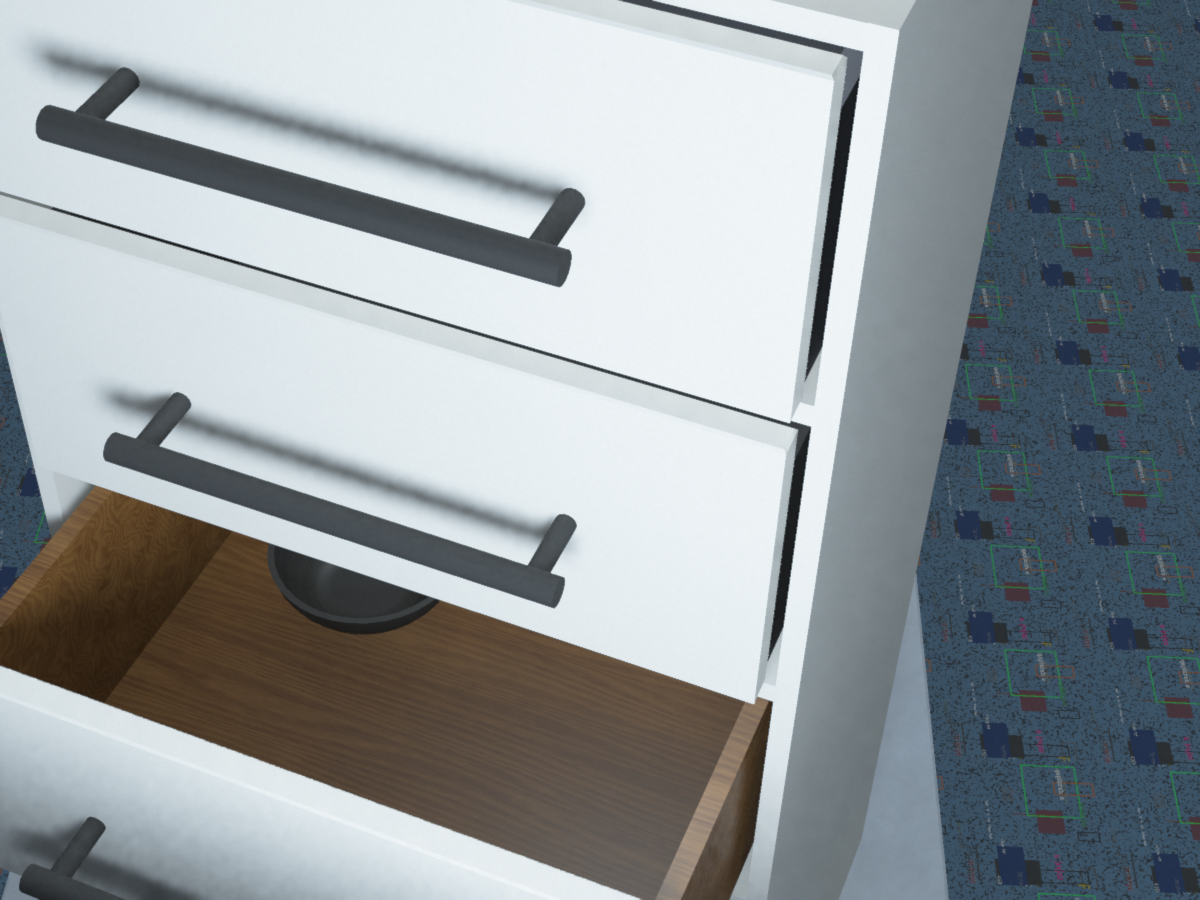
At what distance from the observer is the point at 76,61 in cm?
62.0

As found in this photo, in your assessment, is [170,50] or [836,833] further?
[836,833]

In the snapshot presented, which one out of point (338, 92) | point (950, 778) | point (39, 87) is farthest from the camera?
point (950, 778)

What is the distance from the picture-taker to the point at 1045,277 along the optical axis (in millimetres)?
2901

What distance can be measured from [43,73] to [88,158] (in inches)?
1.24

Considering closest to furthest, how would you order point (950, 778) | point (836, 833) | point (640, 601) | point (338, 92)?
point (338, 92), point (640, 601), point (836, 833), point (950, 778)

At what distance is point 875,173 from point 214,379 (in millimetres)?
263

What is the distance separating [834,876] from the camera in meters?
1.061

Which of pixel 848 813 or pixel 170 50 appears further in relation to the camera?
pixel 848 813

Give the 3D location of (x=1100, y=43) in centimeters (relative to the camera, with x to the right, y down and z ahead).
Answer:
(83.6, -67.9, 334.4)

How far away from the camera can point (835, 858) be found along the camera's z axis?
1.036m

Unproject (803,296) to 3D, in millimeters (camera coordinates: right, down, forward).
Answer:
(58, -44, 569)

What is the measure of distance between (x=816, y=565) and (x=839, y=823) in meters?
0.376

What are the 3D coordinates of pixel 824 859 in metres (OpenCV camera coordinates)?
(0.110, 0.200, 0.979)

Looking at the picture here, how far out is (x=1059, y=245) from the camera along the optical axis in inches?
116.32

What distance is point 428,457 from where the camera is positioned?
26.76 inches

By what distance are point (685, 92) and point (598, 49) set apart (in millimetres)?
26

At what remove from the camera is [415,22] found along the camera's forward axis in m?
0.559

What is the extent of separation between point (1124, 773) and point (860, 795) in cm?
129.9

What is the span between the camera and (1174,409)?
270.7 cm

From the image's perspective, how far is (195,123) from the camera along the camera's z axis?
61.8 cm

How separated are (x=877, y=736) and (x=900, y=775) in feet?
0.462

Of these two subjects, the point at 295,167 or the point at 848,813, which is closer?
the point at 295,167
